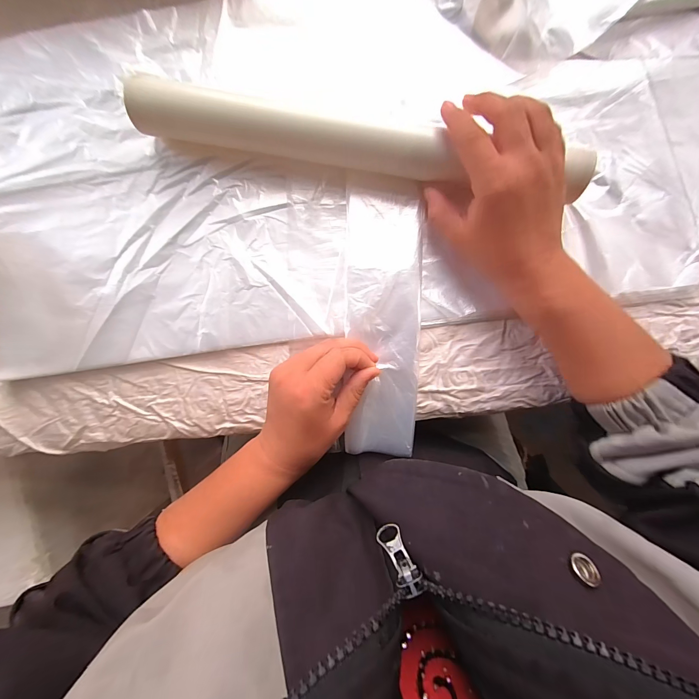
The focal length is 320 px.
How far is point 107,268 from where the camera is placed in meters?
0.288

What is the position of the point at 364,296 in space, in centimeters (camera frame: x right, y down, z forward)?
(1.3, -4.6, 27.5)

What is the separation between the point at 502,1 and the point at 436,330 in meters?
0.265

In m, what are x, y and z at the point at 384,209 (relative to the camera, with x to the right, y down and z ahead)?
(0.030, -0.122, 0.275)

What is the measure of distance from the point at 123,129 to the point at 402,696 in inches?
17.26

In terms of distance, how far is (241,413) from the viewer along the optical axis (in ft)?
0.972

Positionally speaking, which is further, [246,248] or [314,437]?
[246,248]

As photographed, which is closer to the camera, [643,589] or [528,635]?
[528,635]

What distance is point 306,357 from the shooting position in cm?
24.2

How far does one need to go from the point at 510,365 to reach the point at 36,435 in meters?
0.449

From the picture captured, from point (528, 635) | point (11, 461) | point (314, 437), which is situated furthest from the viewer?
point (11, 461)

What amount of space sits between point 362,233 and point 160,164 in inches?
7.56

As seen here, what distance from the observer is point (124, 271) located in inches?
11.34

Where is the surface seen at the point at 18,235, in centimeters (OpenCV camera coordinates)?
(-30.7, -10.6, 29.3)

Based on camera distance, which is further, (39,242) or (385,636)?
(39,242)

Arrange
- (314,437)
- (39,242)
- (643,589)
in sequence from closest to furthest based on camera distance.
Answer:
1. (643,589)
2. (314,437)
3. (39,242)

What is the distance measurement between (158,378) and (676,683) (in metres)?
0.347

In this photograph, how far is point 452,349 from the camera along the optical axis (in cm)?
28.0

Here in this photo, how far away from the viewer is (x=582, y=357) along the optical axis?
0.228 meters

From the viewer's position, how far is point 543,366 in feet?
0.912

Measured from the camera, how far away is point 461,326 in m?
0.282

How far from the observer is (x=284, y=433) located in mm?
236

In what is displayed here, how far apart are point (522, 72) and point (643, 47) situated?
0.354 ft
